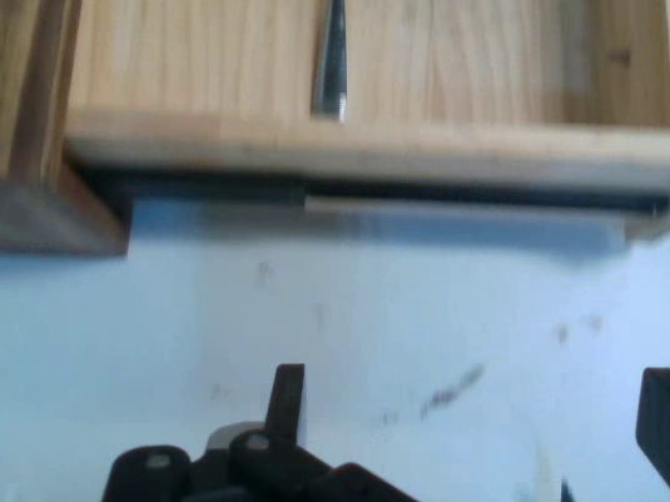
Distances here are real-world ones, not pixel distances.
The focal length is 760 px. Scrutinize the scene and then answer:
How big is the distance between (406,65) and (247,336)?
190 mm

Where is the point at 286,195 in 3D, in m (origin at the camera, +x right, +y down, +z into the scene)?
(-0.025, -0.029, 0.392)

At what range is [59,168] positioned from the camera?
13.33 inches

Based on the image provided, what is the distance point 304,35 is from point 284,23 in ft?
0.05

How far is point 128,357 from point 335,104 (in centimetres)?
18.8

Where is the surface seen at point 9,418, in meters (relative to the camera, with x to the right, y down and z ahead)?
(-0.174, 0.090, 0.406)

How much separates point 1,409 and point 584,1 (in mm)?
419

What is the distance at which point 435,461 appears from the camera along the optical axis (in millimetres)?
410

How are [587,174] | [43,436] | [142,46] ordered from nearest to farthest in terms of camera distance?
1. [587,174]
2. [43,436]
3. [142,46]

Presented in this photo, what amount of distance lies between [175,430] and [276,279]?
0.325ft

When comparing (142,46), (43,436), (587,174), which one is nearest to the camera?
(587,174)

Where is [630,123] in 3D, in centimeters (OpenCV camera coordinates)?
(15.7, -6.8, 40.8)

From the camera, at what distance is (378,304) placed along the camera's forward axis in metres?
0.43

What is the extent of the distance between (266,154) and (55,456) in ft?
0.65

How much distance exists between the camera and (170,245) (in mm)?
437

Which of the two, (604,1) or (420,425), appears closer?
(420,425)

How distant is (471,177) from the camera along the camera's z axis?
0.38 meters

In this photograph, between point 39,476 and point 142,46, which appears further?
point 142,46

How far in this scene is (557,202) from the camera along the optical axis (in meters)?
0.40

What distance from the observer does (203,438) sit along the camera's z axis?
0.41 metres

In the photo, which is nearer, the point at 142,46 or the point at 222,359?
the point at 222,359

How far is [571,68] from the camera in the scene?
0.47 m

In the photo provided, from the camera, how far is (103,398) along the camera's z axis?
41.1 centimetres
